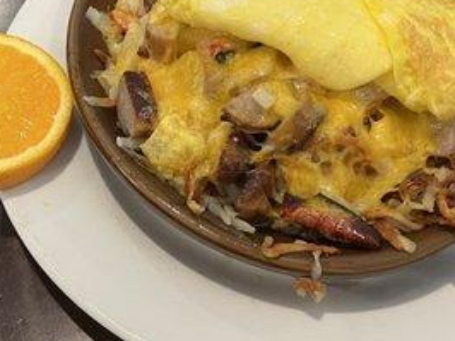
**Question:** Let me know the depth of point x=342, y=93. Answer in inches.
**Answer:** 17.9 in

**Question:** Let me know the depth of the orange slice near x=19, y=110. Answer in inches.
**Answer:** 20.0 in

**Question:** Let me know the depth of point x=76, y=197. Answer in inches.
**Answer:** 19.6 in

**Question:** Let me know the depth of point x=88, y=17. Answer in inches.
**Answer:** 20.2 in

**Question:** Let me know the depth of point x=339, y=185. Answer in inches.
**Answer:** 17.9 in

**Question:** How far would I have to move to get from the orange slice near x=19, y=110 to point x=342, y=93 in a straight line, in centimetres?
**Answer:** 14.3 cm

